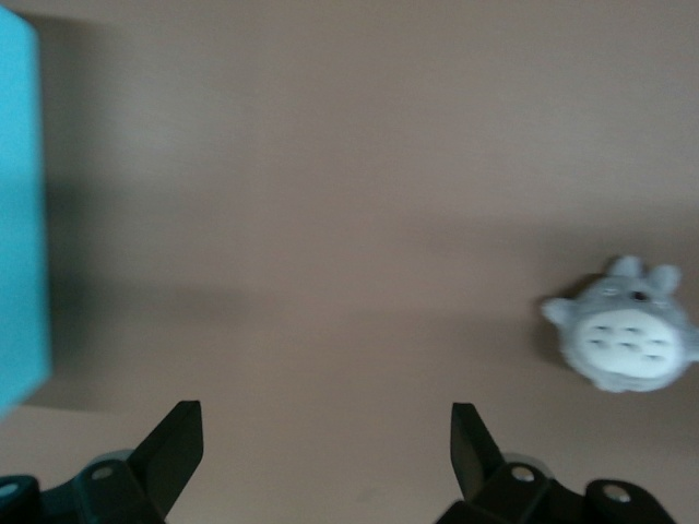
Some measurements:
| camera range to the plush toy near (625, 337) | 13.0 in |
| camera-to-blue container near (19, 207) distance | 12.7 in |
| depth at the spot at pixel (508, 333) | 15.2 in |
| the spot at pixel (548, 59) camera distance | 13.2 in |
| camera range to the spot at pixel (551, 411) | 15.9 in |
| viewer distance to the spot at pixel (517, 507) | 3.6 in |
